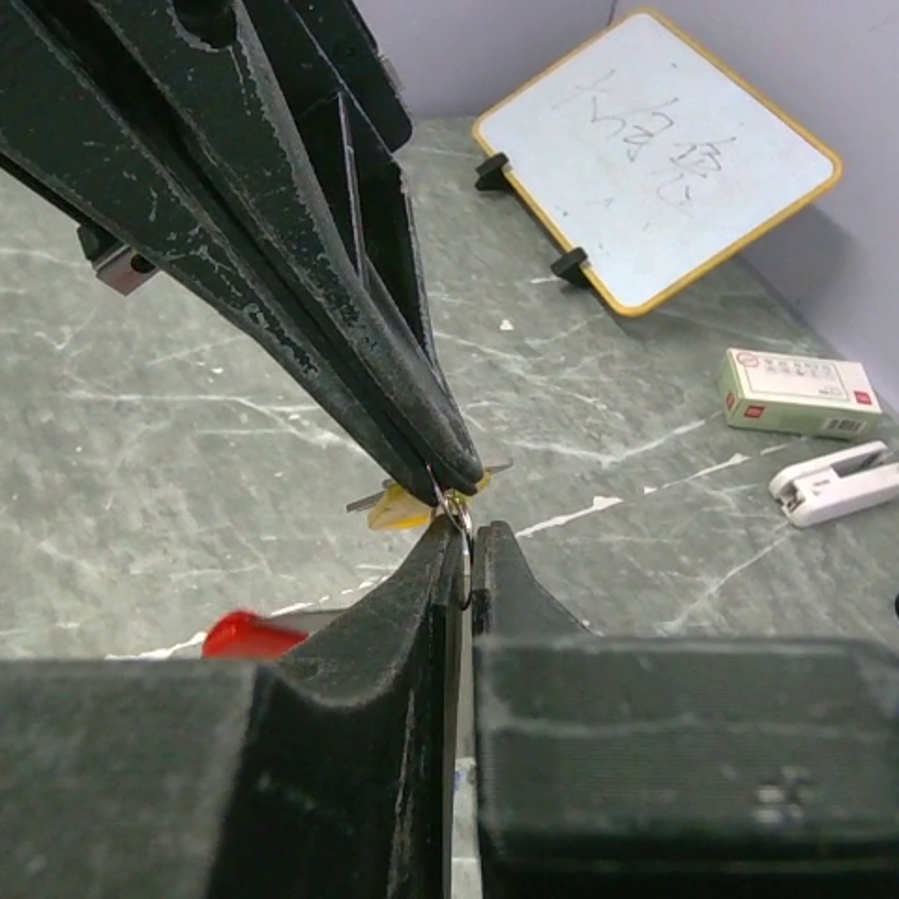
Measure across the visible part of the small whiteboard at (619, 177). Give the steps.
Physical size ≈ 21.2 cm
Endpoints: (549, 228), (748, 85)
Size in the image = √((748 - 549)² + (228 - 85)²) = 245 px
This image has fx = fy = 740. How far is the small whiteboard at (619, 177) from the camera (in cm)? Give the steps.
Depth = focal length · physical size / size in the image = 740 · 21.2 / 245 = 64.0 cm
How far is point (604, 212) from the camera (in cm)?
63.4
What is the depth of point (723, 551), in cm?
48.8
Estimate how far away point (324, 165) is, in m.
0.139
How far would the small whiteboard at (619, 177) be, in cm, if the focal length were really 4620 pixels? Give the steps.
Depth = focal length · physical size / size in the image = 4620 · 21.2 / 245 = 399.8 cm
